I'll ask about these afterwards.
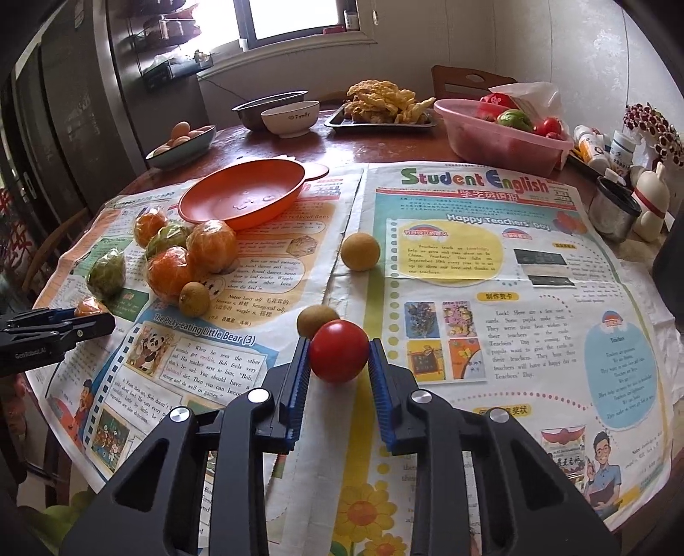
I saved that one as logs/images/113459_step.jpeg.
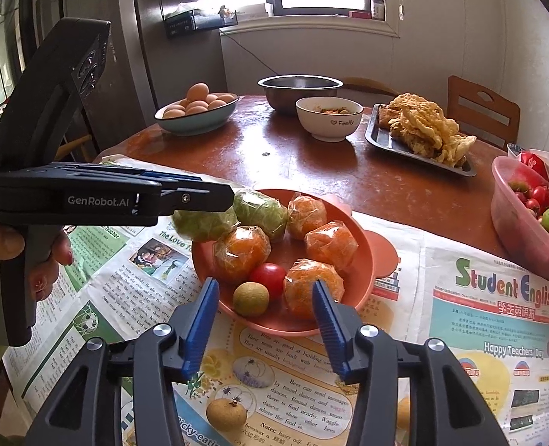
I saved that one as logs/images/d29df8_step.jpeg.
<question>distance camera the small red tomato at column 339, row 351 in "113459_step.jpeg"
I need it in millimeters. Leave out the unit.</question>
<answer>107</answer>
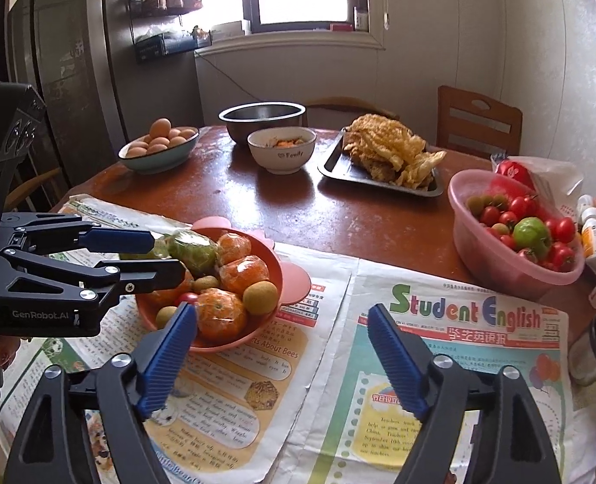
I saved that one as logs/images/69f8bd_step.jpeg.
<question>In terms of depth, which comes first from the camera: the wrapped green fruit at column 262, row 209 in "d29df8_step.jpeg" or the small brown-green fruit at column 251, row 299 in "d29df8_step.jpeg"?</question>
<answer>small brown-green fruit</answer>
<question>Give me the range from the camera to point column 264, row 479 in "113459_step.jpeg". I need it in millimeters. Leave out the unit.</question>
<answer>94</answer>
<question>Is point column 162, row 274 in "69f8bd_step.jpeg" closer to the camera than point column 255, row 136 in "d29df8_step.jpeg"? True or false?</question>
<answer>True.</answer>
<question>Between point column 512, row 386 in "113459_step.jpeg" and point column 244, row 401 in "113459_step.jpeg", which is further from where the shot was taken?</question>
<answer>point column 512, row 386 in "113459_step.jpeg"</answer>
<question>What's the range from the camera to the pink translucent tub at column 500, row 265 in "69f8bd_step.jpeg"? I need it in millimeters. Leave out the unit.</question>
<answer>204</answer>
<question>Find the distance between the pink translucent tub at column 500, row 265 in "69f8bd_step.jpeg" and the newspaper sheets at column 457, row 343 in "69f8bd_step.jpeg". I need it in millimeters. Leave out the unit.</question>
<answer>88</answer>
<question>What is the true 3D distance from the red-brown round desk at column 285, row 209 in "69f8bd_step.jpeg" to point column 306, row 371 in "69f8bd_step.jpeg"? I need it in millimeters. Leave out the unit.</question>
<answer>222</answer>
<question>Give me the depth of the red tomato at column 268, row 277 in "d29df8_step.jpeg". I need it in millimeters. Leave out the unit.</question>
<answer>164</answer>
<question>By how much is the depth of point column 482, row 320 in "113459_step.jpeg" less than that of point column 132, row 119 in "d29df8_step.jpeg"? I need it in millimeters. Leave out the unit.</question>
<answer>598</answer>
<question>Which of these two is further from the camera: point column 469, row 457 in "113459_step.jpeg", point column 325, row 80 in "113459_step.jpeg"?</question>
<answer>point column 325, row 80 in "113459_step.jpeg"</answer>
